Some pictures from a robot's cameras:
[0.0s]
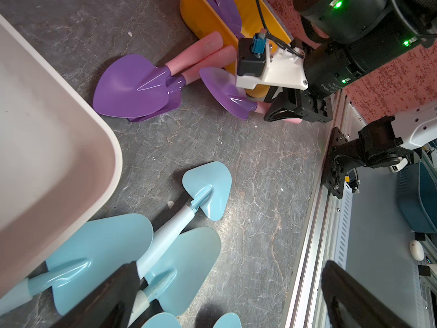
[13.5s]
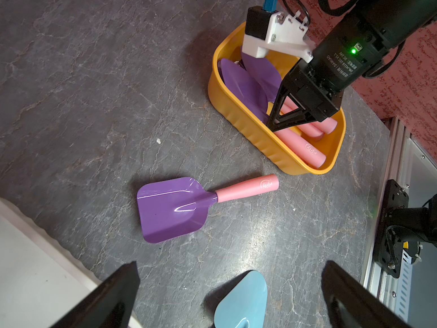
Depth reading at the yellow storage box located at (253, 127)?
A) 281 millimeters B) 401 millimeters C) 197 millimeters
A
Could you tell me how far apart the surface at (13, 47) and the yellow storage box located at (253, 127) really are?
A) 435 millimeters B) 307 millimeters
B
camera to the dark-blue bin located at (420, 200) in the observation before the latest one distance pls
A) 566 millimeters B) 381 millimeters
A
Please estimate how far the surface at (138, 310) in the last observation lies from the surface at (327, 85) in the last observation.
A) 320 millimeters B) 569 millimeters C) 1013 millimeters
A
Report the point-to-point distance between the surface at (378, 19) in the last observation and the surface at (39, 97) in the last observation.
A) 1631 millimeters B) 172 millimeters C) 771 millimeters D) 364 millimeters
D
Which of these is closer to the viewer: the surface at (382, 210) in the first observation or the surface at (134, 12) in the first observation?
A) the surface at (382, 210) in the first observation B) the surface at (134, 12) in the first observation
B
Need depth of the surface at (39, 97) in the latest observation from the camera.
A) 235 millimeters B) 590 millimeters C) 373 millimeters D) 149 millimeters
A
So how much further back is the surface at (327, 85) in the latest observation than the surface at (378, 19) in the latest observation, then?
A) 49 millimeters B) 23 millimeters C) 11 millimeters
A
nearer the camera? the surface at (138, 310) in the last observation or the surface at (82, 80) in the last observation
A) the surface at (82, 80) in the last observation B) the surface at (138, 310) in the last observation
B
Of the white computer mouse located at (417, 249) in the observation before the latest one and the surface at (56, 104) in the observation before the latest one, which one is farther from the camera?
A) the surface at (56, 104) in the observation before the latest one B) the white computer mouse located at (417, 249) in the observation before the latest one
B
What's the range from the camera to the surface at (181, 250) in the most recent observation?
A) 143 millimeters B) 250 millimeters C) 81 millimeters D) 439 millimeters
B
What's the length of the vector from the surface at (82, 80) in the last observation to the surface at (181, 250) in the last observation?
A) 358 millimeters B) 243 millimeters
B
